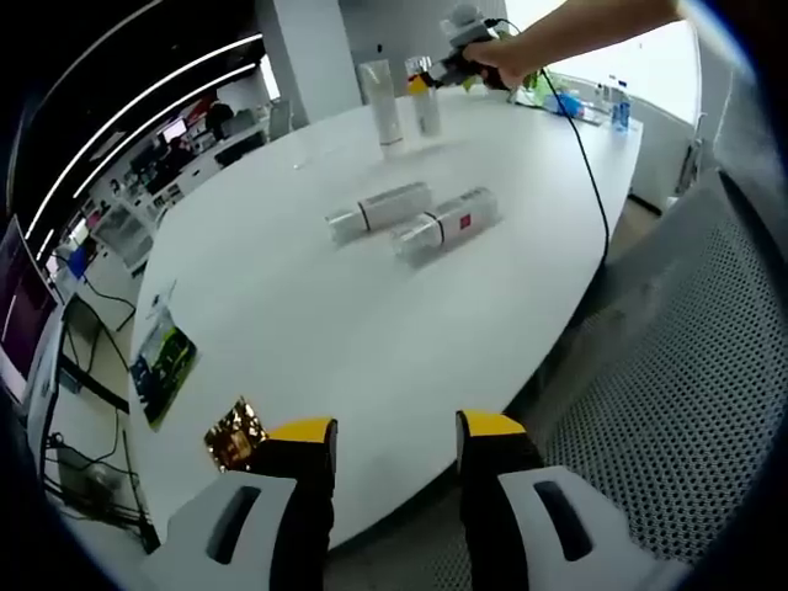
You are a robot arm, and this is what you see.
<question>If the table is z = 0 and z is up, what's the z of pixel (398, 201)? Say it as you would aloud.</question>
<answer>One inch.</answer>
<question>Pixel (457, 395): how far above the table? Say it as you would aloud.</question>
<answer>Zero inches.</answer>
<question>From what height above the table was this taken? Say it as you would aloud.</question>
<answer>Six inches.</answer>
